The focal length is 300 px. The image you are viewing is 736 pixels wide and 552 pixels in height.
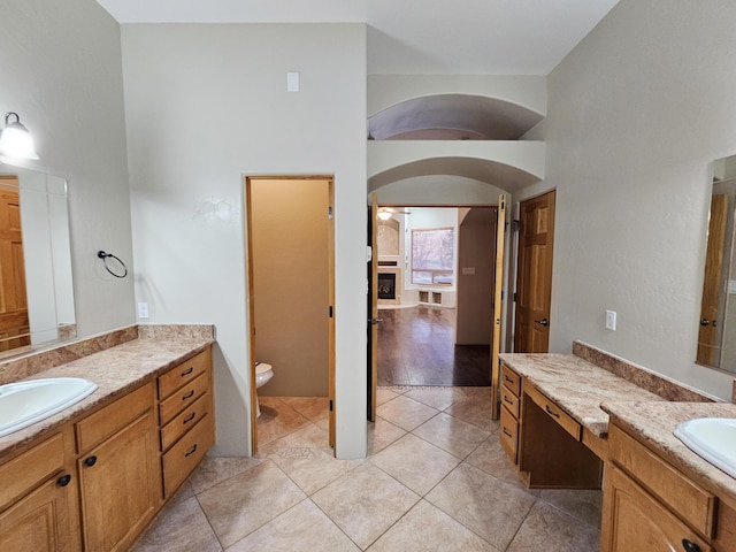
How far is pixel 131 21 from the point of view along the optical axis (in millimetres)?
2023

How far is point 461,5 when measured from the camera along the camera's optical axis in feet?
6.11

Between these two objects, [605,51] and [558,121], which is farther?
[558,121]

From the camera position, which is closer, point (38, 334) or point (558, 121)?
point (38, 334)

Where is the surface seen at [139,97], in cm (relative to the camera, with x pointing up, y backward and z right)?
(124, -207, -158)

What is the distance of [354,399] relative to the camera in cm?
219

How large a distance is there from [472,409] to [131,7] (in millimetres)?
4101

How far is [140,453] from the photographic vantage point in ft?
5.01

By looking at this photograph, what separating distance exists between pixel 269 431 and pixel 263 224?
1910mm

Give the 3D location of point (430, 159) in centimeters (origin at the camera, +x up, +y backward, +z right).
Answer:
(104, -266, 56)

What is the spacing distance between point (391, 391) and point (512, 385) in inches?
62.6

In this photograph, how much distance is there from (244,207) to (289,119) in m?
0.69

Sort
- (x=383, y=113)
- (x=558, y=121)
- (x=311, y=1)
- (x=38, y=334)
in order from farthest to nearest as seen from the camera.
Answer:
(x=383, y=113) → (x=558, y=121) → (x=311, y=1) → (x=38, y=334)

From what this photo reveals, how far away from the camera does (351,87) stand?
205 cm

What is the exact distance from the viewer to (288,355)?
3.11 metres

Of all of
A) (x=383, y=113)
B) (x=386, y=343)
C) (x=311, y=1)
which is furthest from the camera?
(x=386, y=343)

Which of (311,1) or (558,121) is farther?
(558,121)

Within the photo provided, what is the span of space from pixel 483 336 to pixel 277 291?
12.1 feet

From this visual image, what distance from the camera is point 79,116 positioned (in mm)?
1765

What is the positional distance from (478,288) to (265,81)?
14.0 ft

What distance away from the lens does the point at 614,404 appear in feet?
3.87

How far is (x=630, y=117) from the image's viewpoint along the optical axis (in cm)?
170

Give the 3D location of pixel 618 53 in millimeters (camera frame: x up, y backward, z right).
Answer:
(1334, -1789, 1500)
